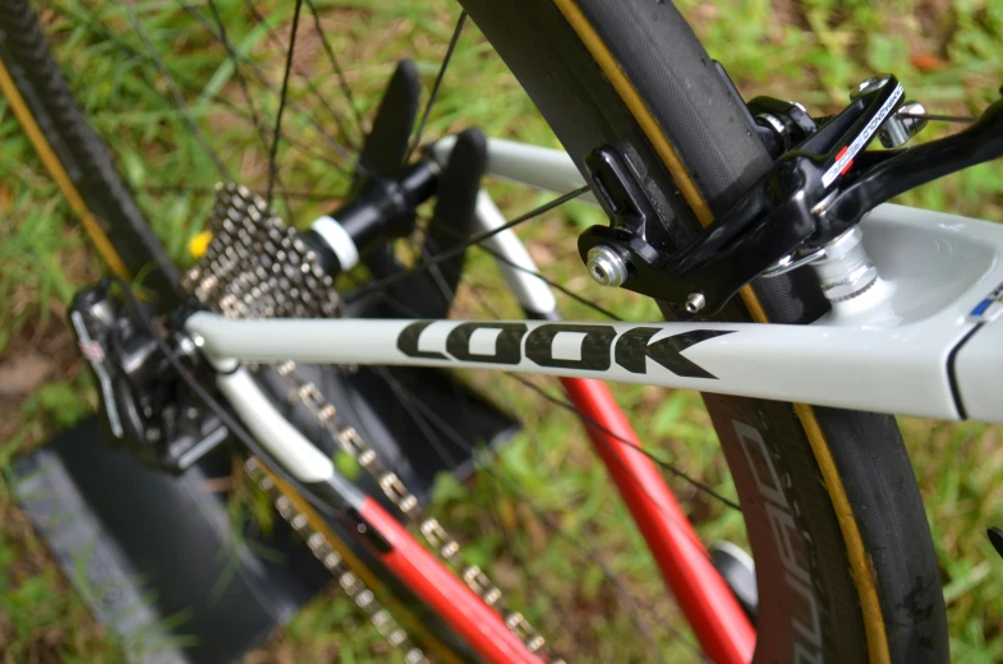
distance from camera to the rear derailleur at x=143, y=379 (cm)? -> 65.2
